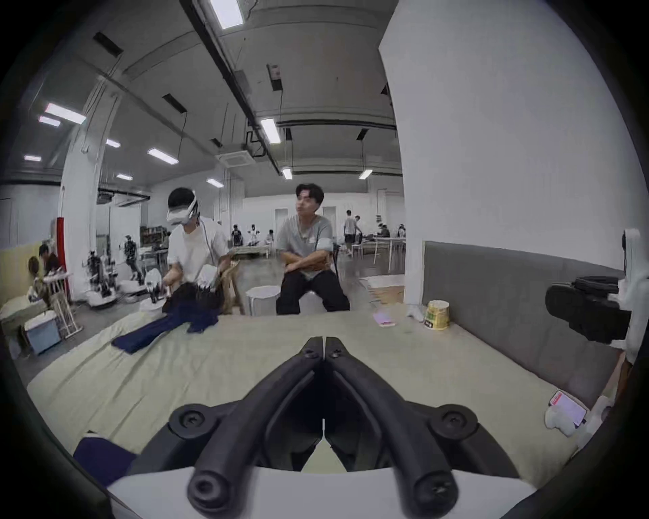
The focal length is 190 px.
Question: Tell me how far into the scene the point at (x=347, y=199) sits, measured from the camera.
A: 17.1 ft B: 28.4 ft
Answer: B

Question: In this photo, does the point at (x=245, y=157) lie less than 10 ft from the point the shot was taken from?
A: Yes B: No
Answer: B

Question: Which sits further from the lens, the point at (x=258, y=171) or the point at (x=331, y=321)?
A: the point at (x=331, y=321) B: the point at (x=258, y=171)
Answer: B

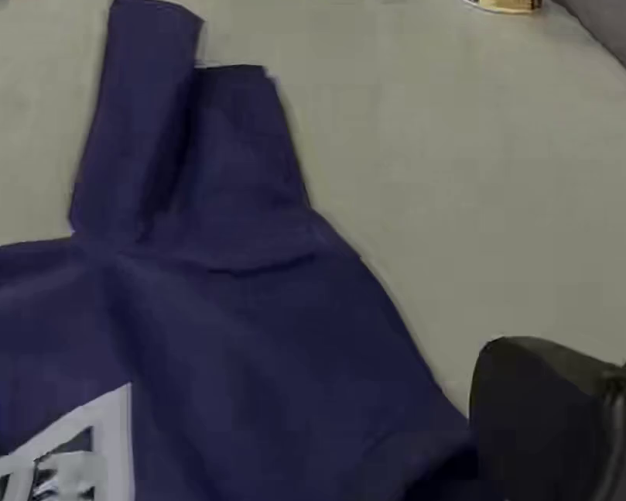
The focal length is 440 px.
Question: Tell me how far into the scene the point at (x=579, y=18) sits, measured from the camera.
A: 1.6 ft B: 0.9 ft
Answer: A

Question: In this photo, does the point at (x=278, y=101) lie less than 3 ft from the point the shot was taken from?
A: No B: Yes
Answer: B

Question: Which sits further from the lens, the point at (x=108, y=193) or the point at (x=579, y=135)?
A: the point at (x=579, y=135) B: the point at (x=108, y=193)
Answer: A

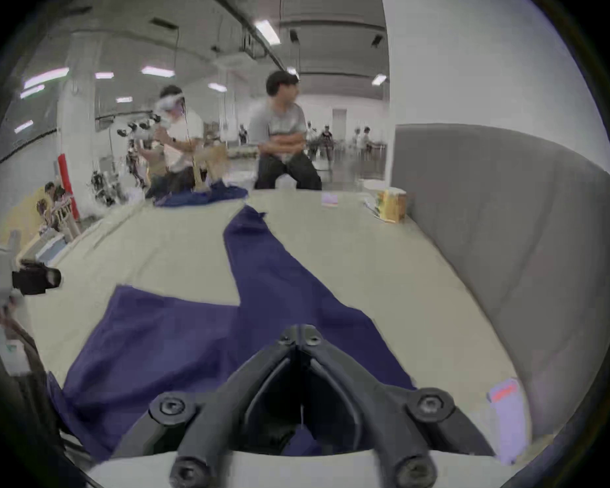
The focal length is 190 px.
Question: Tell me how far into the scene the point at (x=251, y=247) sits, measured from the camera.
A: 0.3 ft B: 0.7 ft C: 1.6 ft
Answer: C

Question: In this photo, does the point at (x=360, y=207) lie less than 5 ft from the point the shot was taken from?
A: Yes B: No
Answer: A

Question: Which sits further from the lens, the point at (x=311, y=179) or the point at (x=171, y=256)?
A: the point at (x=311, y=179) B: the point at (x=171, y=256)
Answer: A

